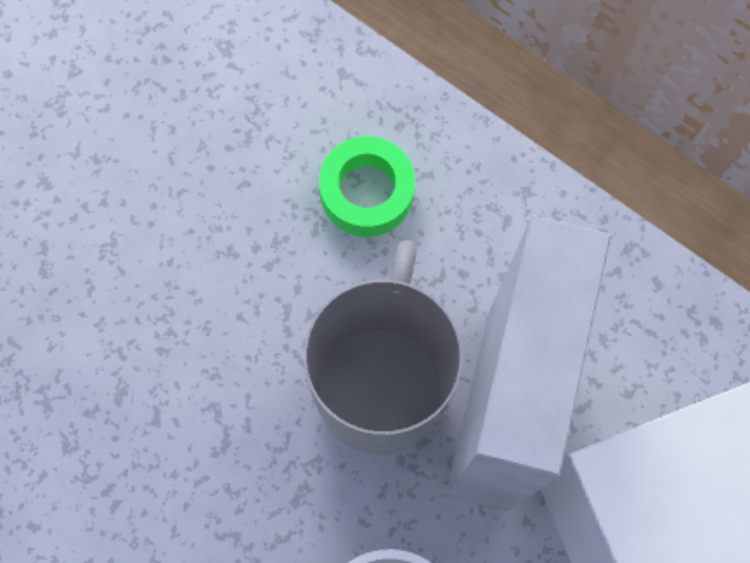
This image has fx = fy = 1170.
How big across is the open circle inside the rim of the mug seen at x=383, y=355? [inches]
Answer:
2.8 inches
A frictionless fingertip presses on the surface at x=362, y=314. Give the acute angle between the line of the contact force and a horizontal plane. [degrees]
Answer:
2°
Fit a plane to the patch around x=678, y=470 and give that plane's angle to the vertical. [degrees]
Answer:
90°
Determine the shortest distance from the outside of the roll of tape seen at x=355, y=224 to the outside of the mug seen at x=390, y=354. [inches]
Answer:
1.2 inches
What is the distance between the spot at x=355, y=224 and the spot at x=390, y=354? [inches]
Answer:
2.9 inches
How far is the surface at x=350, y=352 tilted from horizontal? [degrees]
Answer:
1°
